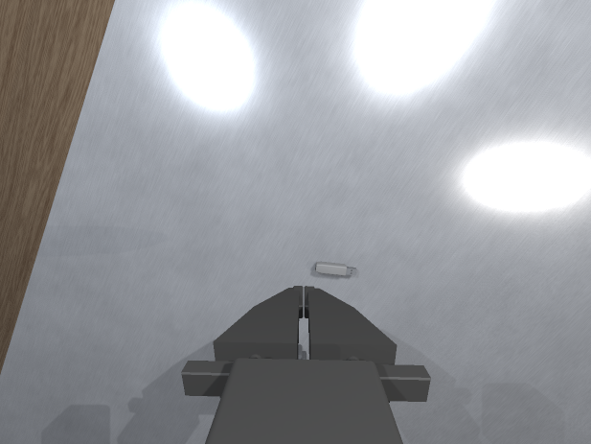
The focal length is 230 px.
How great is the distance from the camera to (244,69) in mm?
226

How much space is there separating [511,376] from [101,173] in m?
0.567

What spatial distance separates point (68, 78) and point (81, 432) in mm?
1087

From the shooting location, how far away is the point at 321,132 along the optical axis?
0.238 m

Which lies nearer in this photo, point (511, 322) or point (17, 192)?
point (511, 322)

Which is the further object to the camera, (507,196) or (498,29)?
(507,196)

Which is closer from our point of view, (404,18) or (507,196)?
(404,18)

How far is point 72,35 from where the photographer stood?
797 millimetres

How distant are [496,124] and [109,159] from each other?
16.11 inches

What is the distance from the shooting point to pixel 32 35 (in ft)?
2.622

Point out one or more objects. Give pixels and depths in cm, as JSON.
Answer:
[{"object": "plug", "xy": [334, 268], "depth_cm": 26.1}]

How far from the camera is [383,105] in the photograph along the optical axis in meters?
0.230

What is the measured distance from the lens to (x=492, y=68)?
8.70 inches

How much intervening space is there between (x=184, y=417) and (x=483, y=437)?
0.433 meters

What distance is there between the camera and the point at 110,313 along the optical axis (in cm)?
29.3

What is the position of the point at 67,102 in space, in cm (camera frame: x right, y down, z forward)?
(-84.2, -44.3, 84.6)

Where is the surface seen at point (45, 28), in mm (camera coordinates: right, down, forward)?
(-865, -670, 793)

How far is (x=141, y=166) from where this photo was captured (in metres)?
0.250
